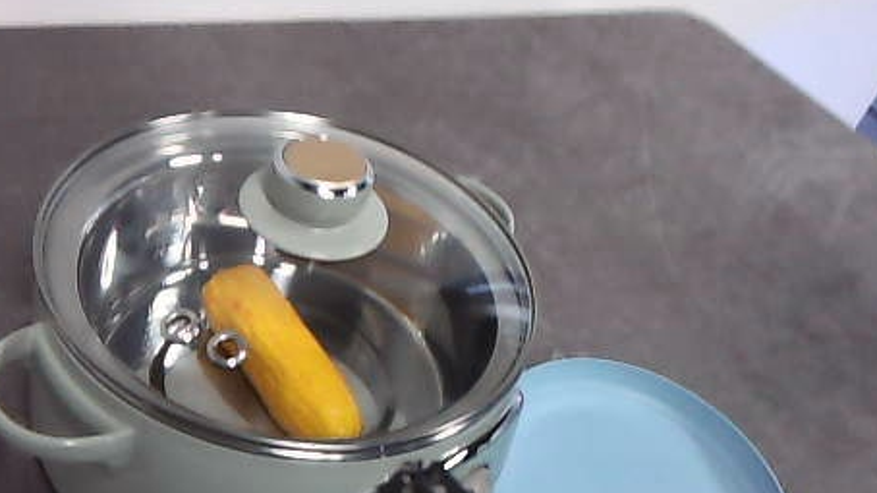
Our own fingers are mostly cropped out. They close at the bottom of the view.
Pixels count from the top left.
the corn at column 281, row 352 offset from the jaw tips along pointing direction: 30 cm
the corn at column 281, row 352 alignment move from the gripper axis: left 7 cm, down 10 cm
